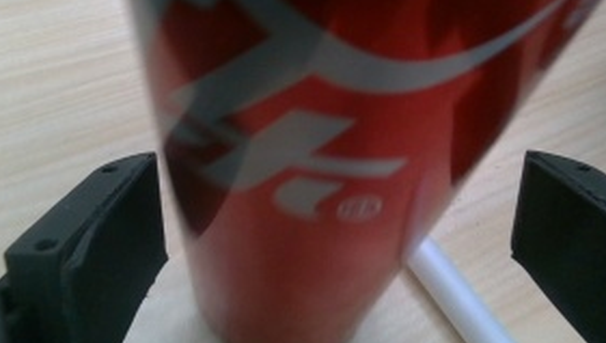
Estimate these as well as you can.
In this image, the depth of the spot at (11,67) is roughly 18.6 centimetres.
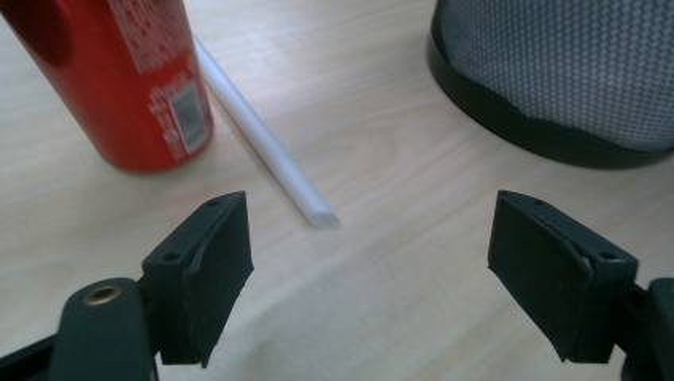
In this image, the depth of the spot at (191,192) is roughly 16.5 centimetres.
